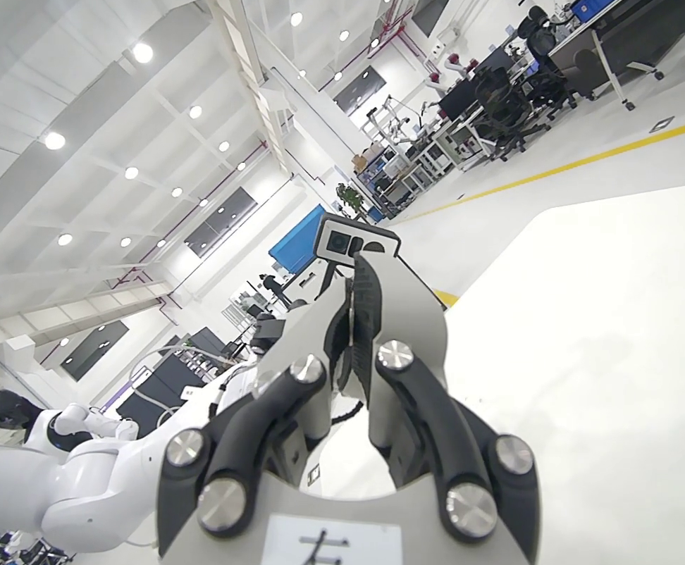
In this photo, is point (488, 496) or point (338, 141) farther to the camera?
point (338, 141)

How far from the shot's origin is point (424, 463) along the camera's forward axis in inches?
3.16

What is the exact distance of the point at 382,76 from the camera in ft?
21.723

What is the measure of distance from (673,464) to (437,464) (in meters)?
0.240

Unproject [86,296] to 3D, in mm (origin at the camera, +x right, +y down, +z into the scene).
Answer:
(-4944, 264, 6192)

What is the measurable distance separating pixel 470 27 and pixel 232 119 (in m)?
4.625

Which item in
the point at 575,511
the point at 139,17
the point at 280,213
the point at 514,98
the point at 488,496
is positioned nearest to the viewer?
the point at 488,496

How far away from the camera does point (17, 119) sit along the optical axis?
10.334 ft

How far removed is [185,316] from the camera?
6.981 meters

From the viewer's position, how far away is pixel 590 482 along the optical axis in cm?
23.7

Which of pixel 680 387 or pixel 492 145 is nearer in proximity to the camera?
pixel 680 387

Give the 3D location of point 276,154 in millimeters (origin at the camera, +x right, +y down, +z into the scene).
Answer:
(-1326, -2693, 6832)

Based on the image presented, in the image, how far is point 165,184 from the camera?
589.9 cm

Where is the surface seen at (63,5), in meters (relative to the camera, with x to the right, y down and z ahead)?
(-2.499, -2.480, 2.604)

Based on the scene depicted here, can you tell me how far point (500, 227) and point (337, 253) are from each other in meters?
2.919

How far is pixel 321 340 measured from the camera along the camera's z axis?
0.351 feet

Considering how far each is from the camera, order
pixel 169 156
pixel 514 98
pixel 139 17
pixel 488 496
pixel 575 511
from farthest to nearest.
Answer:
pixel 169 156, pixel 514 98, pixel 139 17, pixel 575 511, pixel 488 496

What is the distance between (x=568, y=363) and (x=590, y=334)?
3.7 cm

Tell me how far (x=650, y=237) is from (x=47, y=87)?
4.804 m

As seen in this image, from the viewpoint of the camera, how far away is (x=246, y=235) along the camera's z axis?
6.897 m

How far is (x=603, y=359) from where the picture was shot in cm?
30.0

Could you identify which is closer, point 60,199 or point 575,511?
point 575,511

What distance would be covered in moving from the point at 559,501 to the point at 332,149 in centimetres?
627.3
